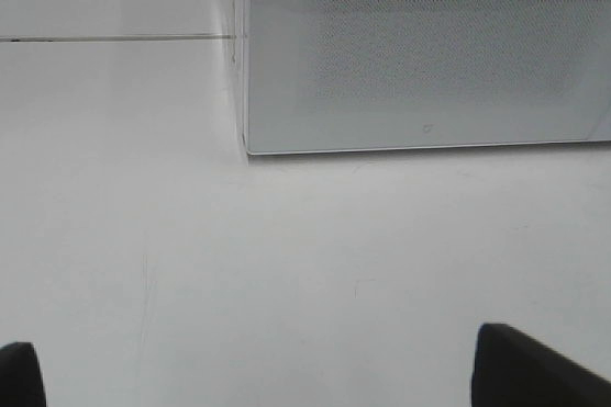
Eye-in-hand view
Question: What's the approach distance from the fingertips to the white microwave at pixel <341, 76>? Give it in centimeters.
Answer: 39.2 centimeters

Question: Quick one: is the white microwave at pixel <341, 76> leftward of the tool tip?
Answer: No

